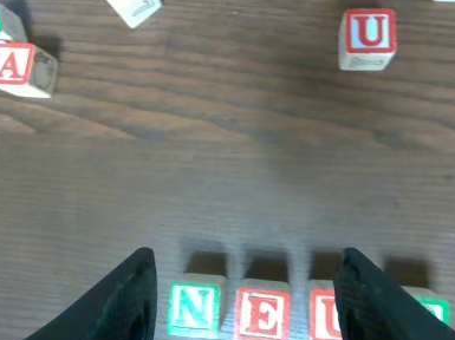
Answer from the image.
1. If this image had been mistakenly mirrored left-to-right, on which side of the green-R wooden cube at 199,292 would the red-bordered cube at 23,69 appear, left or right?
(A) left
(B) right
B
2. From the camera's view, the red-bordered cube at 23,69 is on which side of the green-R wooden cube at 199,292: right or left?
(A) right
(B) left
B
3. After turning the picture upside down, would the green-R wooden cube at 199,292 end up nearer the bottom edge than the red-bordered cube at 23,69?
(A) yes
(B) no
B
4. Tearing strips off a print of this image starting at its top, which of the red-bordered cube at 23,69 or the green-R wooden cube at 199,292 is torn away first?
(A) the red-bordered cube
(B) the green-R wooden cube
A
